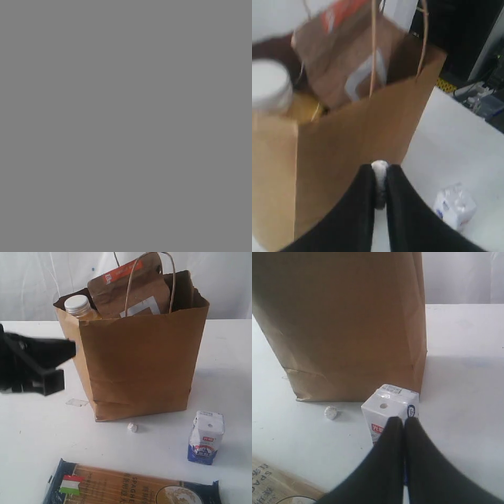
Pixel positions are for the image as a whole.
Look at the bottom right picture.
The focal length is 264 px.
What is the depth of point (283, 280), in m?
0.303
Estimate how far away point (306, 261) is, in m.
0.283
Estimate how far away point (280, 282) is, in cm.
30.5
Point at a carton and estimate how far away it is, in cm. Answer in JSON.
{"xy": [388, 407], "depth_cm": 26.0}
